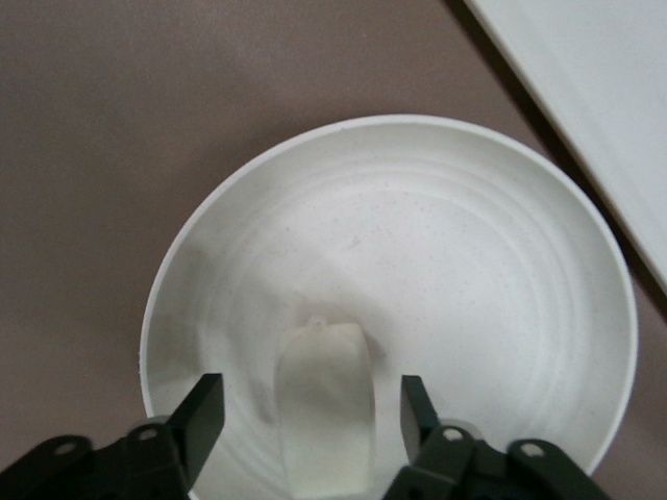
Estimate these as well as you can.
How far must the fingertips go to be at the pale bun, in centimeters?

Around 1.7 centimetres.

